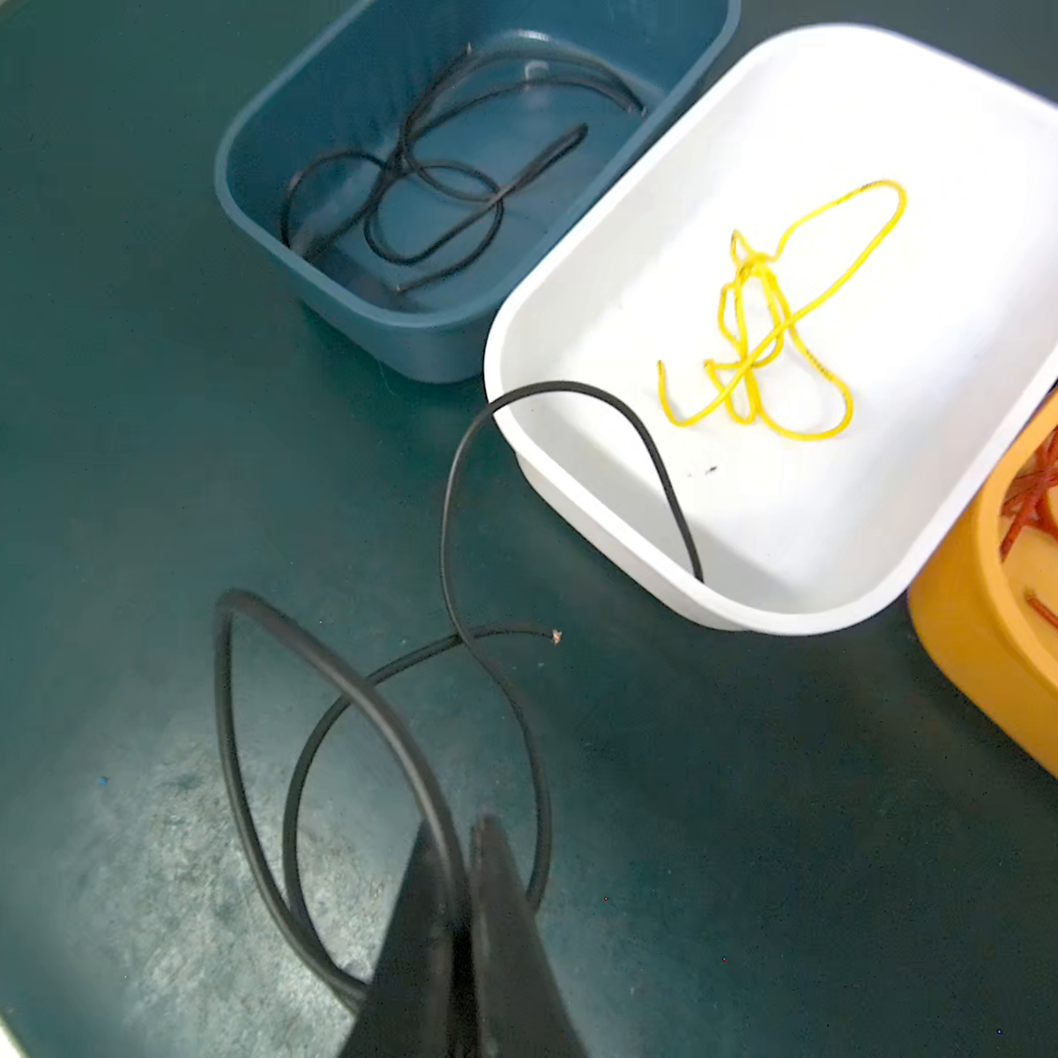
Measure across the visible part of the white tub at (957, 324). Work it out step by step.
Actual span ≈ 16.4 cm
Opposite edges: (622, 178), (1001, 453)
Span in pixels = sqrt((1001 - 622)^2 + (453 - 178)^2) = 468 px
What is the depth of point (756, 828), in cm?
22.4
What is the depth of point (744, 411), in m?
0.28
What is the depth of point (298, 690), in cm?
25.7
